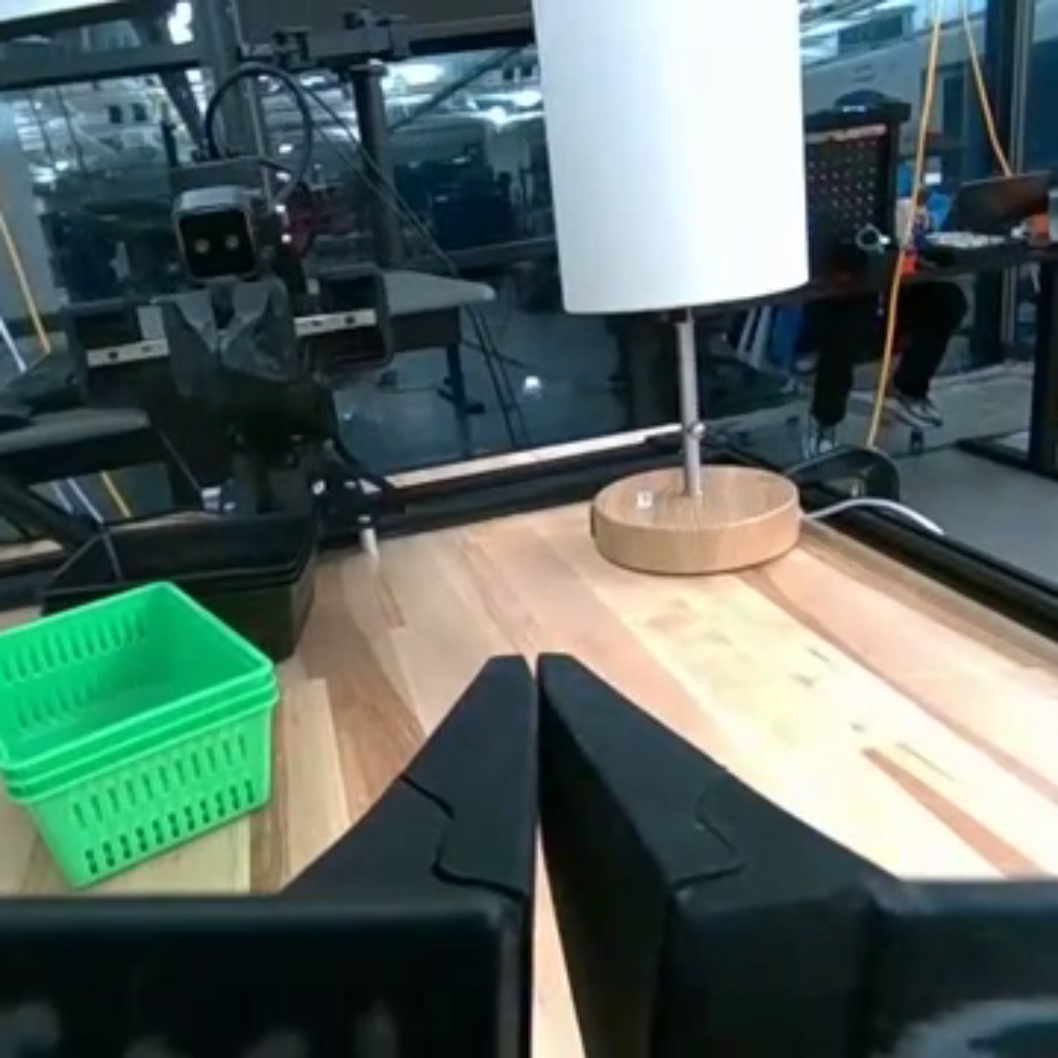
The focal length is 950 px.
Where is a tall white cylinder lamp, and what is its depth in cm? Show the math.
Location: (671, 177)
Edge pixels: (562, 288), (803, 280)
Size in pixels = sqrt((803 - 562)**2 + (288 - 280)**2) = 241 px
True size ~ 14.5 cm
Depth = focal length * true size / size in pixels = 950 * 14.5 / 241 = 57.2 cm
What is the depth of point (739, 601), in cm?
57.0
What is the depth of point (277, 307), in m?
0.553
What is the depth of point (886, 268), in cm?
240.8
